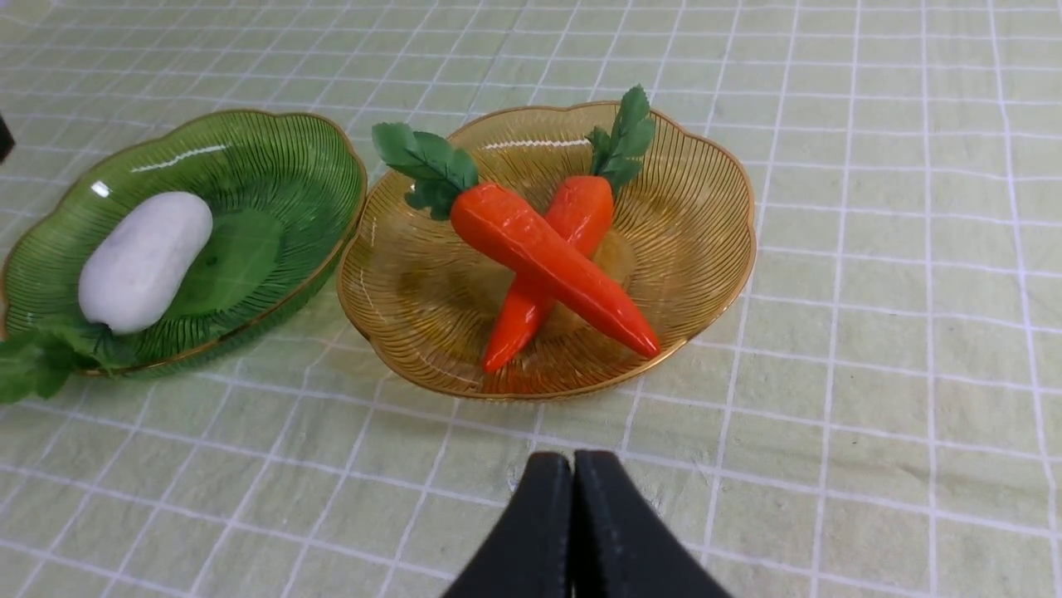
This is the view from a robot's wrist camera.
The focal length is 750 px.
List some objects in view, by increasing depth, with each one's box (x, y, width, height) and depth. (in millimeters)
- red carrot: [373, 124, 287, 234], 424 mm
- red carrot: [484, 86, 171, 287], 462 mm
- white radish: [78, 192, 135, 143], 463 mm
- amber glass plate: [338, 102, 418, 298], 477 mm
- green glass plate: [0, 110, 367, 266], 572 mm

